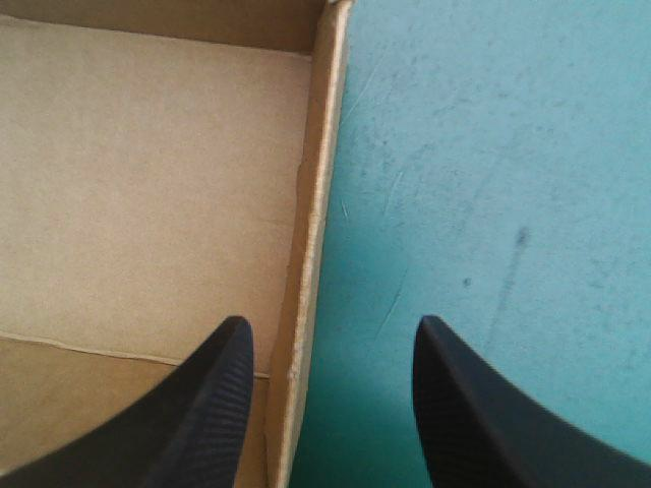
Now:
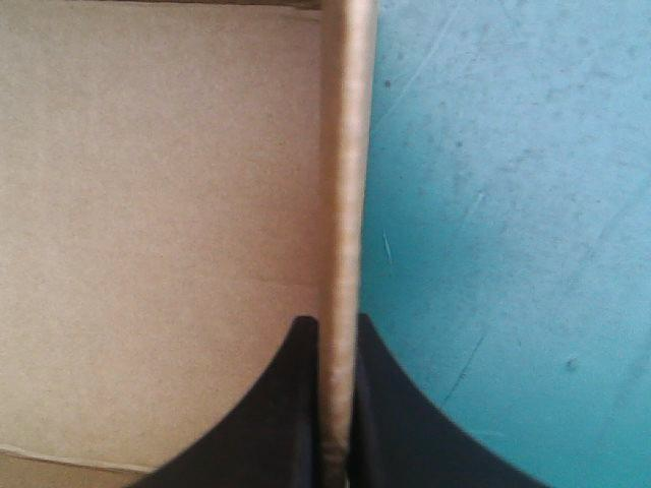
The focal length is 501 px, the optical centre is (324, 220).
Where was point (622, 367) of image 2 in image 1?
[498, 282]
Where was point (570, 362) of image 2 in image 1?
[466, 280]
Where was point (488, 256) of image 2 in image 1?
[408, 212]
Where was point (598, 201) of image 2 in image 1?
[470, 174]
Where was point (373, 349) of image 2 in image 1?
on the gripper
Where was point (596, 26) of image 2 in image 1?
[457, 74]
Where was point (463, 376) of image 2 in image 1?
[398, 296]
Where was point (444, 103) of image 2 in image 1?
[374, 118]
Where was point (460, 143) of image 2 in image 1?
[385, 142]
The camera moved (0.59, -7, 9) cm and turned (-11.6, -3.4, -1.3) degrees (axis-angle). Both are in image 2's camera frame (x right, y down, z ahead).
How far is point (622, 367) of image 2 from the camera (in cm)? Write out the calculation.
In image 1: (498, 282)
Lens distortion: small
Corrected for the turn = (498, 282) rotated by (11.6, 3.4, 1.3) degrees = (531, 185)
Shift in y = 185 − 367 = -182 px
Pixels from centre = 185 − 220 = -35 px
Depth = (focal length × move down − pixels from centre × move ahead) ÷ shift = (501 × (-7) − (-35) × 9) ÷ (-182) = (-3507 − (-315)) ÷ (-182) = -3192 ÷ (-182) = 17.5 cm
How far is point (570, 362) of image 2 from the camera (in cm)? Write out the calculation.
In image 1: (466, 280)
Lens distortion: small
Corrected for the turn = (466, 280) rotated by (11.6, 3.4, 1.3) degrees = (498, 182)
Shift in y = 182 − 362 = -180 px
Pixels from centre = 182 − 220 = -38 px
Depth = (focal length × move down − pixels from centre × move ahead) ÷ shift = (501 × (-7) − (-38) × 9) ÷ (-180) = (-3507 − (-342)) ÷ (-180) = -3165 ÷ (-180) = 17.6 cm
